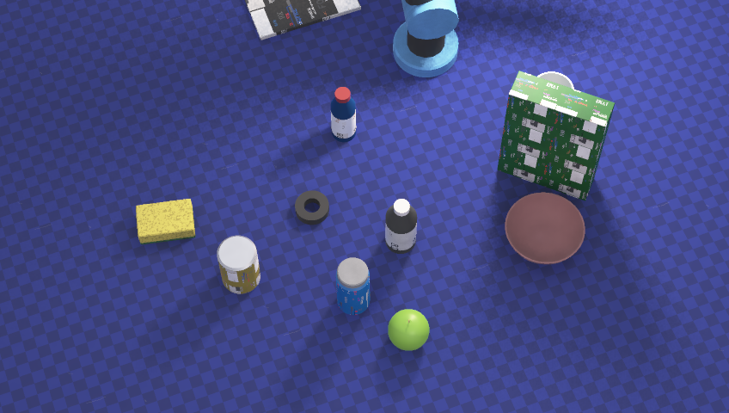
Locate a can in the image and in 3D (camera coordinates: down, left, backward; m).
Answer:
(238, 264), at (0.107, 0.233, -2.649)

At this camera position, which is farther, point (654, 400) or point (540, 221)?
point (540, 221)

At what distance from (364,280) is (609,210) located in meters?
0.544

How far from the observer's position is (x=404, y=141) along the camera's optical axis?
2.898m

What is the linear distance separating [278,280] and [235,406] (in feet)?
0.867

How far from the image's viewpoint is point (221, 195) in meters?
2.842

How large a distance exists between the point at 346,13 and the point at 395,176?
16.10 inches

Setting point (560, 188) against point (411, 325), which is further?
point (560, 188)

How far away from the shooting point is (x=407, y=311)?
265.4 centimetres

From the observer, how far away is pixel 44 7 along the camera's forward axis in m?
3.059

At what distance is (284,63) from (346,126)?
24.1 cm

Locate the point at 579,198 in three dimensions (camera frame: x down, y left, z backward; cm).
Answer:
(-1.6, -42.6, -283.1)

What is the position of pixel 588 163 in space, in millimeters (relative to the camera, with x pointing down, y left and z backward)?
(-82, -423, -2708)

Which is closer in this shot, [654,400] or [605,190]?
[654,400]

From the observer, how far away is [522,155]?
9.117 ft

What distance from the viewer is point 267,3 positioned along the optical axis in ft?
9.997

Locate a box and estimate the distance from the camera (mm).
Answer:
(554, 135), 2674 mm

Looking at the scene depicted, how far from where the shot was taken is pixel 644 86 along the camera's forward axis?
2957mm

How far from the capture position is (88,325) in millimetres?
2712
